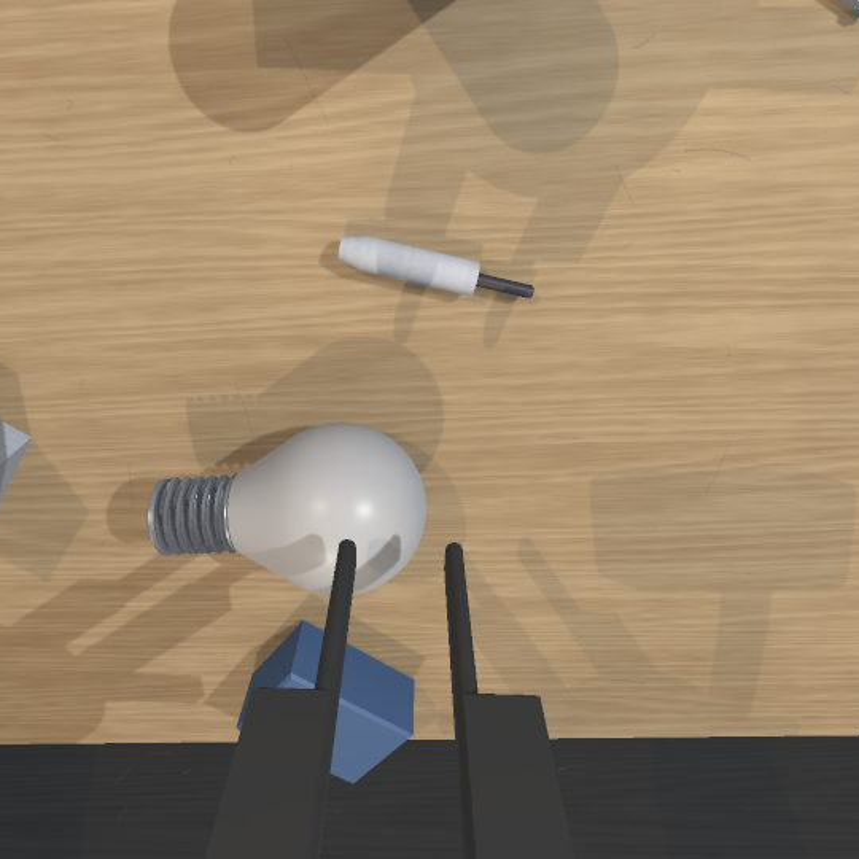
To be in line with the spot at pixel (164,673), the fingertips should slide 4.3 inches left.
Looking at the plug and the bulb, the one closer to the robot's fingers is the bulb.
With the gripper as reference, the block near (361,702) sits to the left.
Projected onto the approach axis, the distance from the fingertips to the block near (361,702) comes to 1.5 inches.
